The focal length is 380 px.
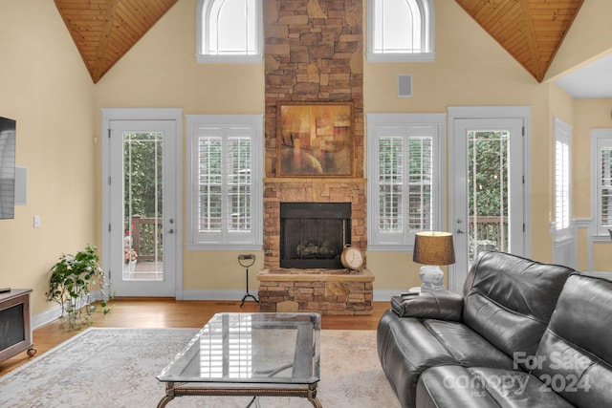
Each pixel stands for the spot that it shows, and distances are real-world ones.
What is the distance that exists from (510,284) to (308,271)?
8.66 feet

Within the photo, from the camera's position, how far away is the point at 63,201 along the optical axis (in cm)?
456

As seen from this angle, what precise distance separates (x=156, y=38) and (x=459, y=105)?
4.20 m

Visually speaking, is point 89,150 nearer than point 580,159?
Yes

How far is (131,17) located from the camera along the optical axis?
4.84 meters

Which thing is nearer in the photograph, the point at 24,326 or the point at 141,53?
the point at 24,326

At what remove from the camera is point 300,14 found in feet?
16.1

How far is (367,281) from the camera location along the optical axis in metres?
4.53

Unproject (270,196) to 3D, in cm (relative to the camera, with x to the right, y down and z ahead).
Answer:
(-46, -10, 492)

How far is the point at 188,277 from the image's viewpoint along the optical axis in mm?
5199

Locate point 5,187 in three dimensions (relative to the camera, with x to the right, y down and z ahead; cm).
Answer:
(-270, -15, 343)

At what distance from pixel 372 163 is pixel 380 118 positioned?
2.05 ft

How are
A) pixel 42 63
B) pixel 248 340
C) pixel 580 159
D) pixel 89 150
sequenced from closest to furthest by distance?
pixel 248 340, pixel 42 63, pixel 89 150, pixel 580 159

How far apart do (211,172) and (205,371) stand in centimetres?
345

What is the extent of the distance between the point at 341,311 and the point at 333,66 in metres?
3.08

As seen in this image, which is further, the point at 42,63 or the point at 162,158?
the point at 162,158

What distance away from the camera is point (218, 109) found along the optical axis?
5.18 metres

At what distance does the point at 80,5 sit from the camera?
4469mm

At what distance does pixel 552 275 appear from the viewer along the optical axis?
7.07 ft

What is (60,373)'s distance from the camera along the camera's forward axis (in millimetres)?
3018

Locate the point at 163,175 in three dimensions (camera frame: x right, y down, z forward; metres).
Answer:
(-1.93, -0.39, 5.19)

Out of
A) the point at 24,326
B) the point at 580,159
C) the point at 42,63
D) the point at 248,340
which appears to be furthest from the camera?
the point at 580,159

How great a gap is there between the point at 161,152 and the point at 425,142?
360 centimetres
